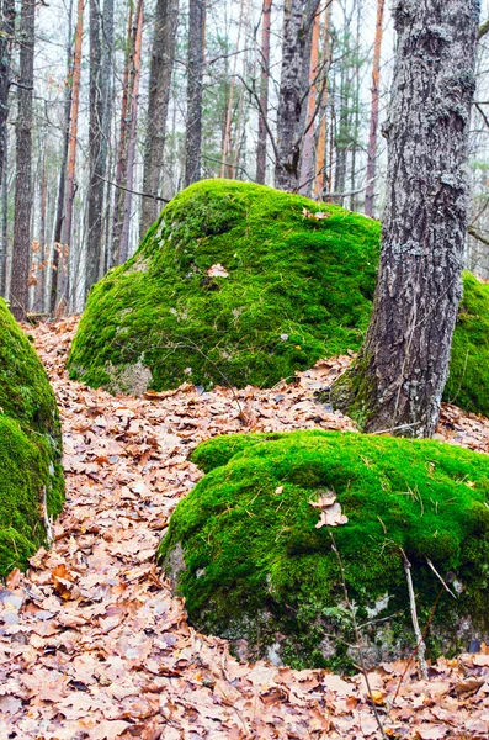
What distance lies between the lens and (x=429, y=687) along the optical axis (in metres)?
2.61

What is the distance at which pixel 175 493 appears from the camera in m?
4.44

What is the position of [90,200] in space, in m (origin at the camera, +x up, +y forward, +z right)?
(4.41, 16.11, -4.01)

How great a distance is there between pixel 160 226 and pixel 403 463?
5285 millimetres

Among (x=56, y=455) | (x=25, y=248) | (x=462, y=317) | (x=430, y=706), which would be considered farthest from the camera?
(x=25, y=248)

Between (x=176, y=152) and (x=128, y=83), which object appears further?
(x=176, y=152)

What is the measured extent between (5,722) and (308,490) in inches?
66.3

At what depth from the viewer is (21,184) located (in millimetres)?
13688

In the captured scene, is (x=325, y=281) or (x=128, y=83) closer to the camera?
(x=325, y=281)

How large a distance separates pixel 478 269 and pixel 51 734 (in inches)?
1504

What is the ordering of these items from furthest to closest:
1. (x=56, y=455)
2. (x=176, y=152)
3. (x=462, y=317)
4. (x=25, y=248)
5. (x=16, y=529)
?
1. (x=176, y=152)
2. (x=25, y=248)
3. (x=462, y=317)
4. (x=56, y=455)
5. (x=16, y=529)

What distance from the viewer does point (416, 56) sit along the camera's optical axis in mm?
4633

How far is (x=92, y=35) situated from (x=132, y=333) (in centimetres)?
1366

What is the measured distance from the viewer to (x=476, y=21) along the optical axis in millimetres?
4629

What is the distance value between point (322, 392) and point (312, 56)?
16.5 metres

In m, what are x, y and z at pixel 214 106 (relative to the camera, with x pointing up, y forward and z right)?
(12.05, 28.33, -1.35)

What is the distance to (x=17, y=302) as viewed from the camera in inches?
469

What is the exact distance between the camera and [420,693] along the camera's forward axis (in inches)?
102

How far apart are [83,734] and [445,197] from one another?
13.6ft

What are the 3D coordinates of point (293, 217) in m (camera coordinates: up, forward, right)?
(1.79, 7.29, 0.58)

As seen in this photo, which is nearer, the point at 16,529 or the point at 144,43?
the point at 16,529

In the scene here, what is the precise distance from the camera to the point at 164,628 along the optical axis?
119 inches

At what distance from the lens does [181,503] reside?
3.71 m
